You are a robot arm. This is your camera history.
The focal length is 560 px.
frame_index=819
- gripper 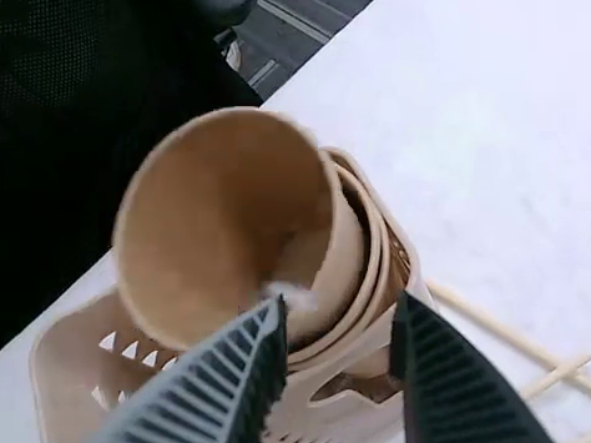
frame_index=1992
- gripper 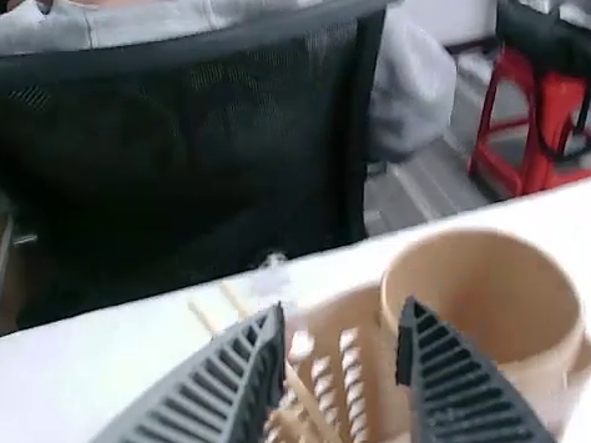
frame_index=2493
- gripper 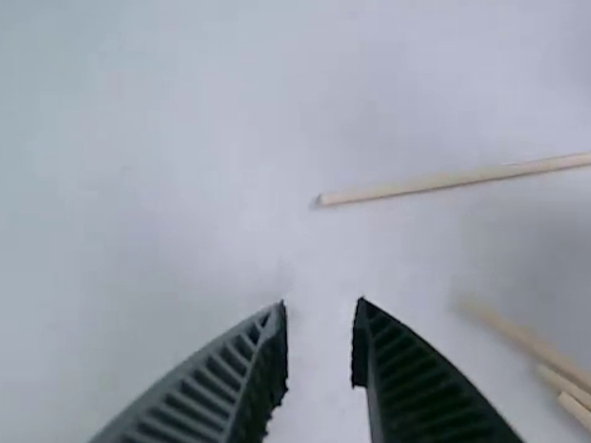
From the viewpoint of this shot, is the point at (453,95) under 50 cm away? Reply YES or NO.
YES
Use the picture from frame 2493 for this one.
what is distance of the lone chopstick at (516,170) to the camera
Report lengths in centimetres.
24.9 cm
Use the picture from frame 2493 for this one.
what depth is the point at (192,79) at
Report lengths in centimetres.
32.8 cm
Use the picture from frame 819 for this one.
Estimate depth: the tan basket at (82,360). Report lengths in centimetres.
24.2 cm
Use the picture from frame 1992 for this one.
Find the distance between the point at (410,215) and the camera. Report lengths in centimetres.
165.3 cm
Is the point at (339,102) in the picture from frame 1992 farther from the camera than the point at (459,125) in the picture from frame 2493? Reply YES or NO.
YES
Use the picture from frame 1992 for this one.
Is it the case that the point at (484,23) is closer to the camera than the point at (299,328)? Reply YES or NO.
NO
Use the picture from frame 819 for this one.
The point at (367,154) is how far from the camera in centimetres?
40.2 cm
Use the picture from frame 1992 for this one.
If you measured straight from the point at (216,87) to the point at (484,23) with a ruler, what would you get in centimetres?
200.5 cm
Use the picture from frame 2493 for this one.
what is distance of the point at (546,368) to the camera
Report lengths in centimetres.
20.3 cm
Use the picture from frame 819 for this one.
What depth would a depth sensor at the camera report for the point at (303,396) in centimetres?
20.5 cm
